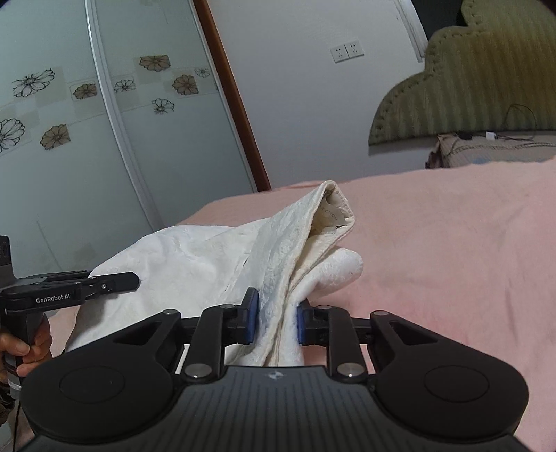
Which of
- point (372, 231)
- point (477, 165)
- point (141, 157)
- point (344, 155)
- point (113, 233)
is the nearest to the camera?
point (372, 231)

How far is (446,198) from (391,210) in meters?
0.120

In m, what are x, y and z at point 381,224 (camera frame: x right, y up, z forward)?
(0.183, 0.017, 0.430)

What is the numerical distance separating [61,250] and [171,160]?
682 millimetres

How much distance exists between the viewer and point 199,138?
1.325 meters

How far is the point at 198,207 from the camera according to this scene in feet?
4.347

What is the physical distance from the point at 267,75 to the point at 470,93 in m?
1.152

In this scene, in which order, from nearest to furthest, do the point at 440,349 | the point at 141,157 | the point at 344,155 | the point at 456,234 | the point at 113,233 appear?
the point at 440,349
the point at 456,234
the point at 113,233
the point at 141,157
the point at 344,155

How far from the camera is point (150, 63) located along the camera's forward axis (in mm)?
1008

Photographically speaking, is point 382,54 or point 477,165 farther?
point 382,54

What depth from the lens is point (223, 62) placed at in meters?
1.421

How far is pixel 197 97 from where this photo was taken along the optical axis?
4.287 feet

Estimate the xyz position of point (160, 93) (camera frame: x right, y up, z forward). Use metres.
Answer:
(-0.585, 0.707, 1.082)

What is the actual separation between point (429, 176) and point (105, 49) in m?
1.368

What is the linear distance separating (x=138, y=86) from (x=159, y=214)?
639mm

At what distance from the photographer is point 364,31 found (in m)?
1.000

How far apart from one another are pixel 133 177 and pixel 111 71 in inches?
20.81

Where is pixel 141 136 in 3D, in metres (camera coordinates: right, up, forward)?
(-0.611, 0.443, 1.009)

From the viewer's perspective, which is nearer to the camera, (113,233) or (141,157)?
(113,233)

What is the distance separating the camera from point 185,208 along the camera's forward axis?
124.0 cm

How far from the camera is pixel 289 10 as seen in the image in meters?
1.096

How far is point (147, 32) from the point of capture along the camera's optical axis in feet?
3.110

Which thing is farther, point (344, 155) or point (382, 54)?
point (344, 155)
